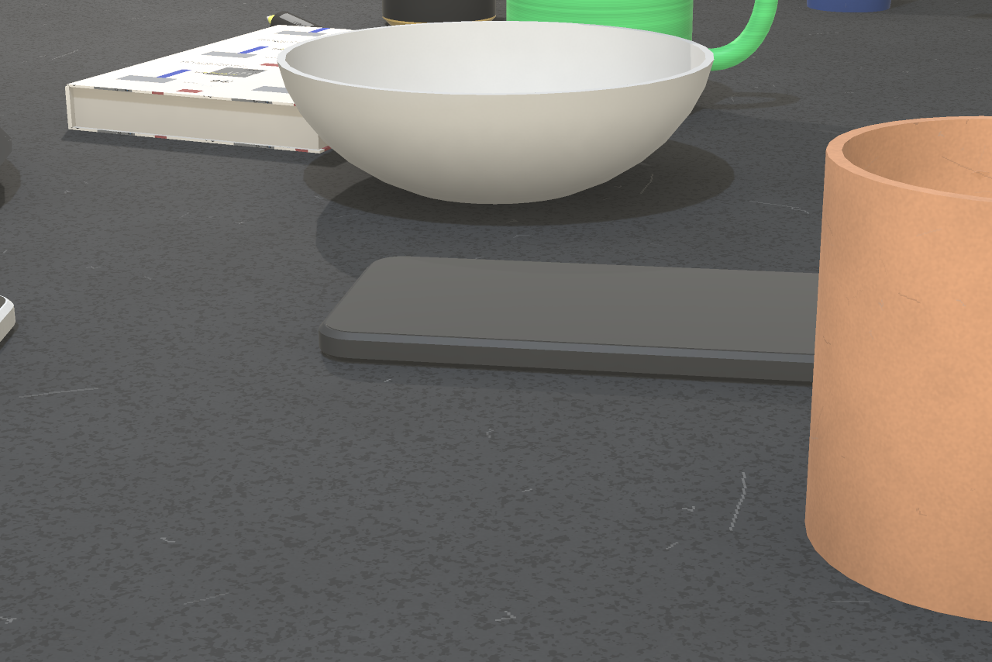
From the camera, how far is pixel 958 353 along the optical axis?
313 mm

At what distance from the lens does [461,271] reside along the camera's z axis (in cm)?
51.3

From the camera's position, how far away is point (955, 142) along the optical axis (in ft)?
1.214

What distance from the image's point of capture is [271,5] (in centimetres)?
109.5

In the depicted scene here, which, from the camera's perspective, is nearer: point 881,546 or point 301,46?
point 881,546

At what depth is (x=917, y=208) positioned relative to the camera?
311mm

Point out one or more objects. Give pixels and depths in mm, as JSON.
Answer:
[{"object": "mug", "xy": [906, 364], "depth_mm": 320}, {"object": "bowl", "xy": [495, 126], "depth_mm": 570}]

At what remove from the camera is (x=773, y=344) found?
45.0 centimetres

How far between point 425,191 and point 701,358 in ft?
0.632

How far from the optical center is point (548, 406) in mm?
432

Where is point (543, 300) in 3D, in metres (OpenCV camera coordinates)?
(0.013, -0.008, 0.486)

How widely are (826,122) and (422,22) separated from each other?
0.312m

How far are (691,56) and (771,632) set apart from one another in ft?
1.210

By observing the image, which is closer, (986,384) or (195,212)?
(986,384)

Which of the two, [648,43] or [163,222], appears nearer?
[163,222]

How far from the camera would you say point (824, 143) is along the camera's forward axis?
0.713 m

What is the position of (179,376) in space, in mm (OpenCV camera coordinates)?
(-82, 12, 453)

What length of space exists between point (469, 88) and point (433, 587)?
0.395 metres
